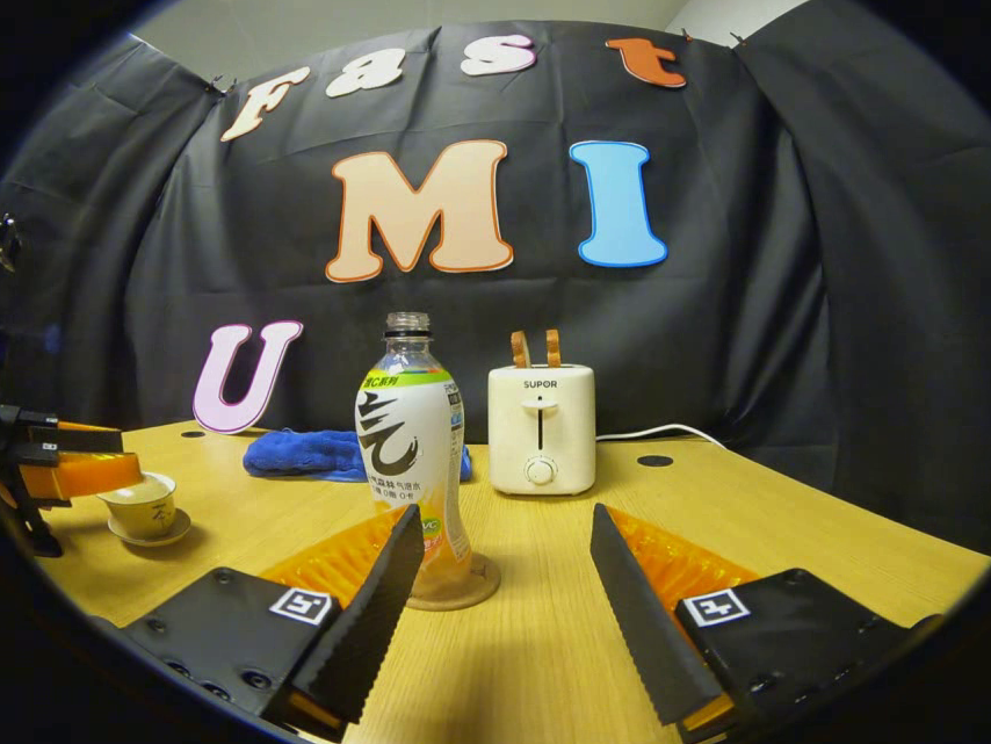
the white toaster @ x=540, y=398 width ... 121 mm
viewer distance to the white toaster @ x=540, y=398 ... 396 mm
